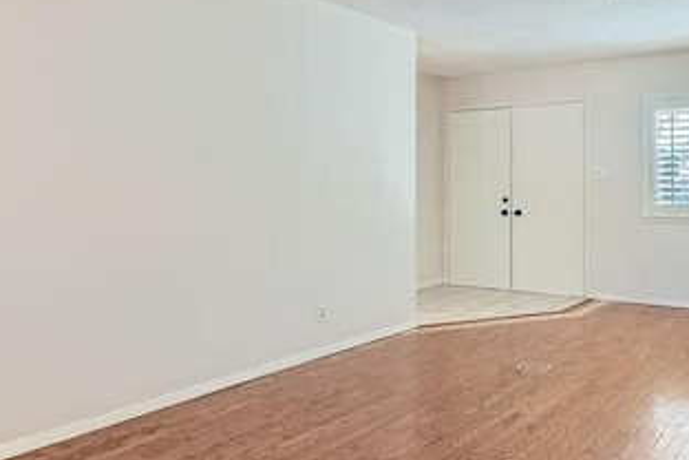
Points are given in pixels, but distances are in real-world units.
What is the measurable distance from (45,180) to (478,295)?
5.08m

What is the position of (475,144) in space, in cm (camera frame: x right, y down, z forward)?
(156, -101, 784)

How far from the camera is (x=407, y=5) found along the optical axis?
4.90 m

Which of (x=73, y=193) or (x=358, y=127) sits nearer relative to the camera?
(x=73, y=193)

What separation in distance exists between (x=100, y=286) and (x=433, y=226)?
5031mm

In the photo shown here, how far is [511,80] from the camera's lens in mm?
7486

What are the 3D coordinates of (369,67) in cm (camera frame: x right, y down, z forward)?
(21, -131, 538)

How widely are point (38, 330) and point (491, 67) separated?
217 inches

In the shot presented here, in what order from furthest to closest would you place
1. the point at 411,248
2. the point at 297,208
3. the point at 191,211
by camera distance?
1. the point at 411,248
2. the point at 297,208
3. the point at 191,211

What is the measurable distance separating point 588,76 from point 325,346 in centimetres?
408

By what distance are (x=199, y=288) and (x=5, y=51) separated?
164cm

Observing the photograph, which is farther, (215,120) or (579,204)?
(579,204)

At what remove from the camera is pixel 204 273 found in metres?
4.16

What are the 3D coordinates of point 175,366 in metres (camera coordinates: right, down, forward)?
(-0.94, 0.75, 4.03)

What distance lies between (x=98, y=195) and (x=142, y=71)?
2.33 ft

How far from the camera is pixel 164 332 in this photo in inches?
156

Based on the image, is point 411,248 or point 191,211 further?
point 411,248

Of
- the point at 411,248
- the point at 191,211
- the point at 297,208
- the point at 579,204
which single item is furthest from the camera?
the point at 579,204

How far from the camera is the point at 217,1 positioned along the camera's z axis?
4.12m

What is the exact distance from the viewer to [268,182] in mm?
4542

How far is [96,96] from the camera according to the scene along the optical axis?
3.54m

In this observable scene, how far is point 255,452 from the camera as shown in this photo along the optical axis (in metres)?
3.29

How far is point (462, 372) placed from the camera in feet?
14.7
